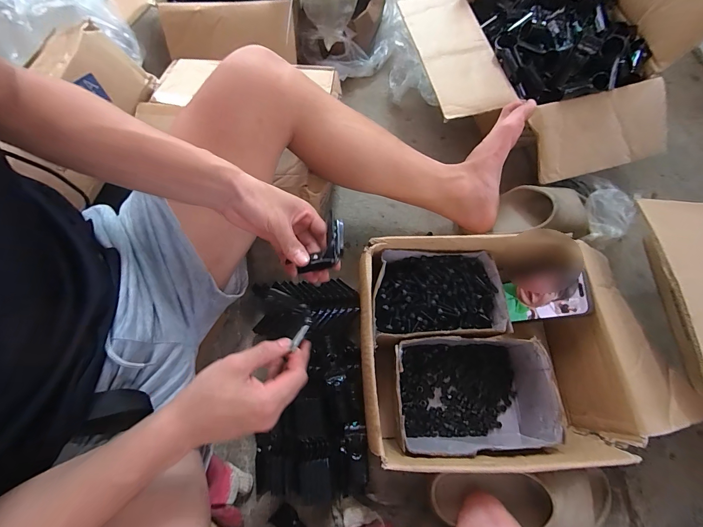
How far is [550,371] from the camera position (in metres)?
0.450

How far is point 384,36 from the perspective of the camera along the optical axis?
0.769m

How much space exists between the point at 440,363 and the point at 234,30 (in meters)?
0.757

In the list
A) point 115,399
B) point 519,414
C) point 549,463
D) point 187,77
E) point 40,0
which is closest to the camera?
point 115,399

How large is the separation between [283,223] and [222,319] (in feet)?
0.927

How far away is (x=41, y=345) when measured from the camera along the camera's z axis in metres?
0.290

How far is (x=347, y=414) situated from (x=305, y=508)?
0.156 m

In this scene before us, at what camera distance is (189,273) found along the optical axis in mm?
451

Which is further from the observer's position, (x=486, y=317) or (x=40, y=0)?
(x=40, y=0)

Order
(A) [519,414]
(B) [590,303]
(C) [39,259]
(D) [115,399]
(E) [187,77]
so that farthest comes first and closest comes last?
(E) [187,77] > (A) [519,414] > (B) [590,303] > (D) [115,399] > (C) [39,259]

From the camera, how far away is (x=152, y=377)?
40.1cm

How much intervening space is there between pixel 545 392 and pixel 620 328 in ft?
0.448

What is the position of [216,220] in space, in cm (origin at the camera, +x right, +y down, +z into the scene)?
(-18.6, -5.9, 45.0)

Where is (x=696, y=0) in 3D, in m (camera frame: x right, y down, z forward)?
(0.561, -0.427, 0.530)

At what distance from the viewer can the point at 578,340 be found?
1.573 feet

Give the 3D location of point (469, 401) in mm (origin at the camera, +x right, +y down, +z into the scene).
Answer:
(187, 218, 516)

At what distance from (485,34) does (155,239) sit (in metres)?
0.685

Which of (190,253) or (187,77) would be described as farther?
(187,77)

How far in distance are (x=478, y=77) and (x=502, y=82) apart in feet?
0.144

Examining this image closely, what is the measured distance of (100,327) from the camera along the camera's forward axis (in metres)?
0.327

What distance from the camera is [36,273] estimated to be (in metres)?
0.277

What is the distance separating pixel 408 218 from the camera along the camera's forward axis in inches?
25.39

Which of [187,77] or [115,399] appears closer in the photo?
[115,399]
